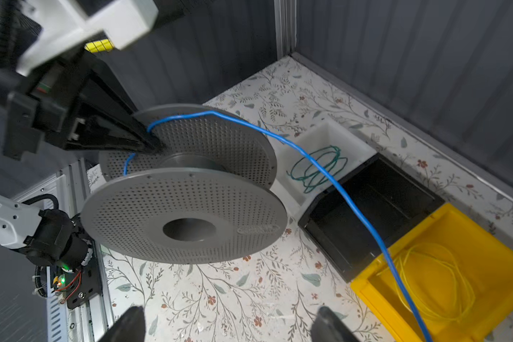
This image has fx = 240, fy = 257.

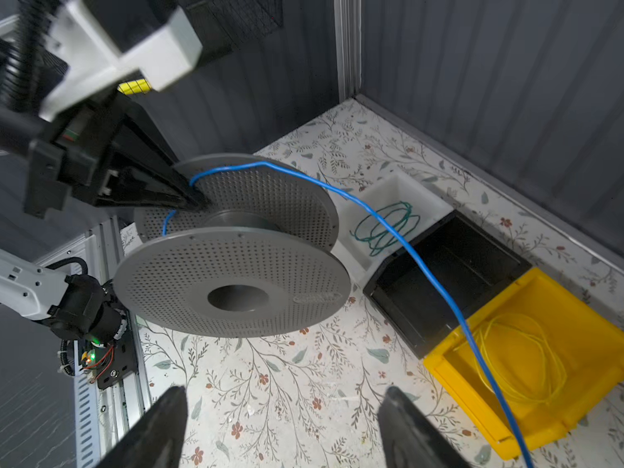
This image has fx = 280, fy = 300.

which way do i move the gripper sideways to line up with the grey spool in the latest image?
Left.
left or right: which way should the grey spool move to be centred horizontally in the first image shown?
Right.
